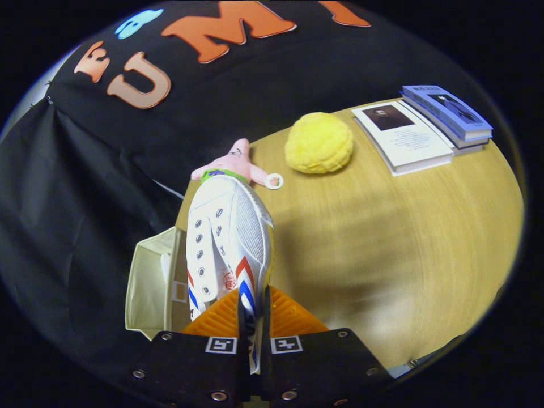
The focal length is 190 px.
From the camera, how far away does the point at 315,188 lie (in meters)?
0.423

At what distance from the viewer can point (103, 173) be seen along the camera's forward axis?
26.93 inches

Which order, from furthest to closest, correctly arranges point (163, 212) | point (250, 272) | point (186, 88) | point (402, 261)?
point (163, 212) → point (186, 88) → point (402, 261) → point (250, 272)

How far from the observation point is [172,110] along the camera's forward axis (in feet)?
2.143

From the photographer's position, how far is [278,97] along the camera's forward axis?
627mm

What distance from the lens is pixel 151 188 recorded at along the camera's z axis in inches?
38.09

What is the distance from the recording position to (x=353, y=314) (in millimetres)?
238

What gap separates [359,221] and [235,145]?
49.6 cm

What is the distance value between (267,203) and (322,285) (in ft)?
0.888

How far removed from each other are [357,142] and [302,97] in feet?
1.210

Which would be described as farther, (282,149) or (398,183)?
(282,149)

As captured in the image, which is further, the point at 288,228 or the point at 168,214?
the point at 168,214

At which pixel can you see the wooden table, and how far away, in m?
[396, 250], 0.259 m

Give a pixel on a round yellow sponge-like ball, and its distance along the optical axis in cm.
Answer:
(318, 143), 36.1 cm

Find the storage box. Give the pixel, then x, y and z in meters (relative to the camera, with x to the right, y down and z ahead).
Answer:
[151, 284], at (-0.314, 0.241, 0.369)

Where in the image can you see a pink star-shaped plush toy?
(236, 161)

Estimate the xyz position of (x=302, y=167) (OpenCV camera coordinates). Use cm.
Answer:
(6.8, -9.3, 40.1)

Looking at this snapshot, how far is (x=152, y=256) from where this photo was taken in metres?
0.412

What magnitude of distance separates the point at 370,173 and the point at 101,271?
44.20 inches

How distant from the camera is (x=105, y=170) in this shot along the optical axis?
0.693 m

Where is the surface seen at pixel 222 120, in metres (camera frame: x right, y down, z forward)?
(-0.211, -0.430, 0.730)
